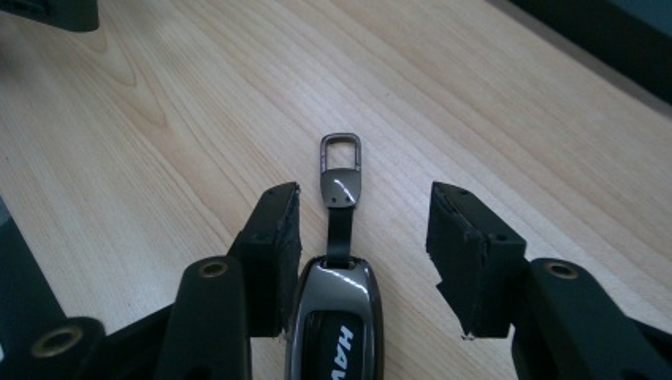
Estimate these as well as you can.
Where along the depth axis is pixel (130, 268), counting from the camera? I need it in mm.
178 mm
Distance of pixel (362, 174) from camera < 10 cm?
no
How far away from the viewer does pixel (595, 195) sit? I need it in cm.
16.7 cm
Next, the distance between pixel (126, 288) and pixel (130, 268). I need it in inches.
0.4 in
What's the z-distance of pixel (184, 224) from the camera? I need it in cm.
18.3 cm
